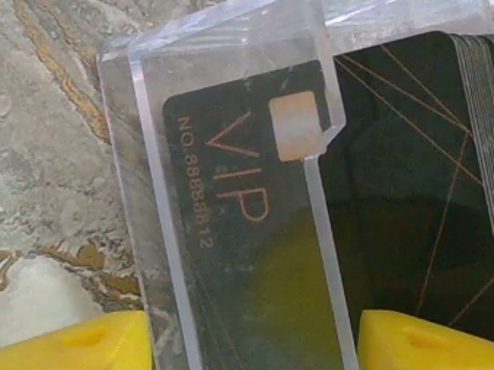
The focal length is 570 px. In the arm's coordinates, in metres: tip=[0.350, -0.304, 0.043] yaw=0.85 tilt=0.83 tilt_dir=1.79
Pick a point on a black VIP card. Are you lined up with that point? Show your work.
Black VIP card: pixel (401, 171)
Where the gripper would land if lowered straight down: (252, 342)
Gap right in the image ≈ 0.009 m
Gap up in the image ≈ 0.026 m
Image right, in the arm's axes = (cos(yaw), sin(yaw)) = (cos(0.85), sin(0.85)) = (0.660, 0.751)
Image up, in the arm's axes = (-sin(yaw), cos(yaw)) = (-0.751, 0.660)
Move = gap right · image right + gap up · image up = 0.009 · (0.660, 0.751) + 0.026 · (-0.751, 0.660) = (-0.014, 0.024) m
Goal = tip + move = (0.350, -0.304) + (-0.014, 0.024) = (0.336, -0.280) m
Distance to move = √((-0.014)² + 0.024²) = 0.028 m
Lined up (within 0.02 m)? 0.028 ≥ 0.02, so no
